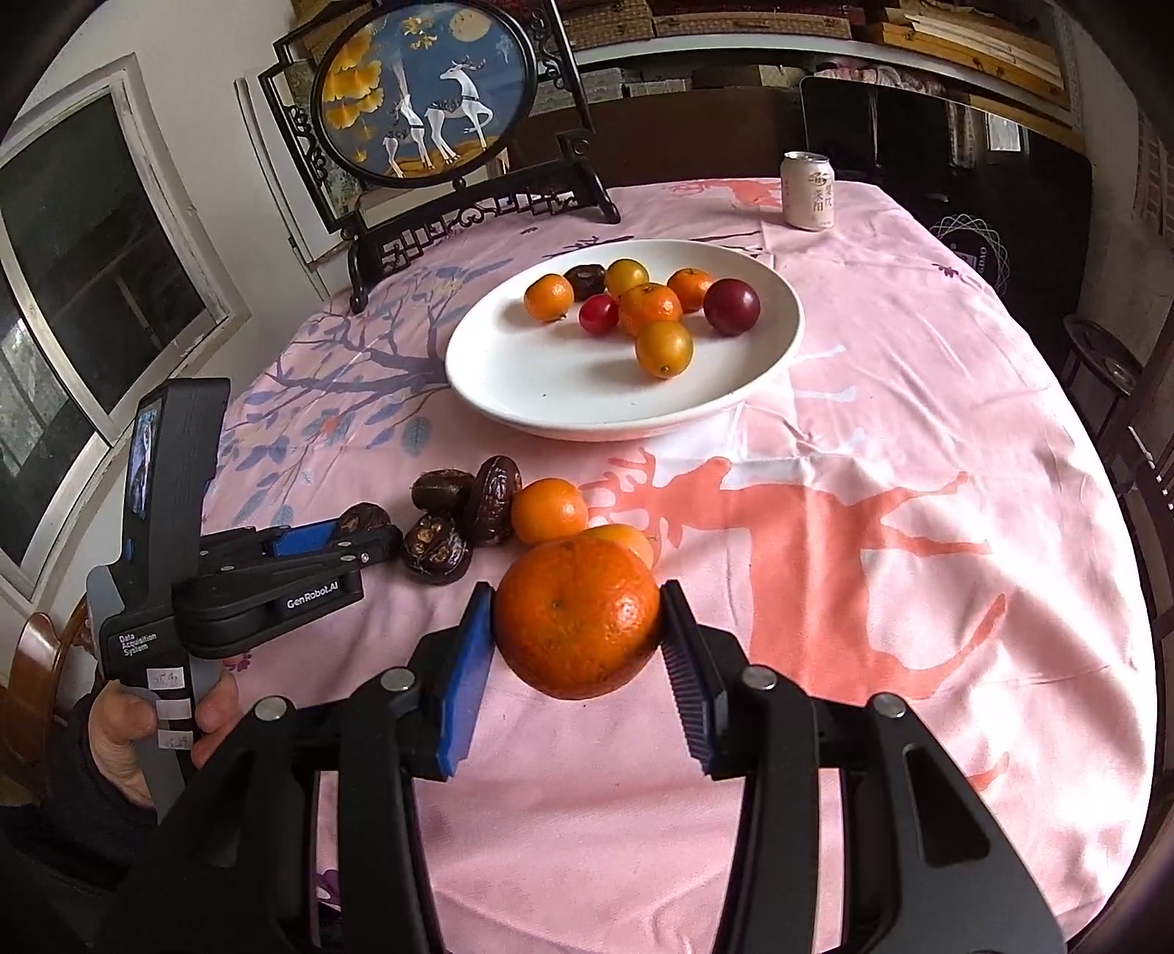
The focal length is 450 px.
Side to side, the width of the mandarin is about 4 centimeters.
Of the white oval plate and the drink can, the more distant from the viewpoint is the drink can.
